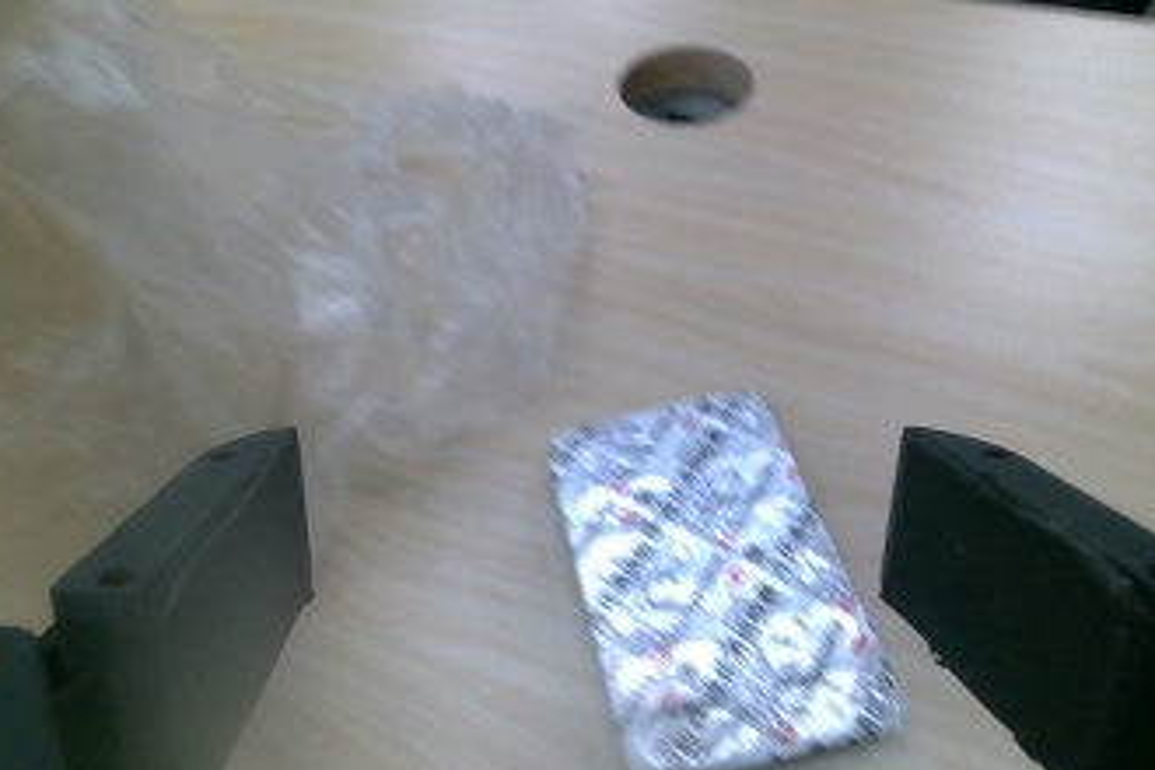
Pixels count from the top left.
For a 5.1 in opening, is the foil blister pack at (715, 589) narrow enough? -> yes
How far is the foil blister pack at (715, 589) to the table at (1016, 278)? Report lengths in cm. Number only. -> 13.6
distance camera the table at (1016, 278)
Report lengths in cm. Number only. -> 21.8
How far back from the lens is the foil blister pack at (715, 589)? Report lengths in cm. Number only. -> 16.8
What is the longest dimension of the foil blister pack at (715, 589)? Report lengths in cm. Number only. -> 8.6
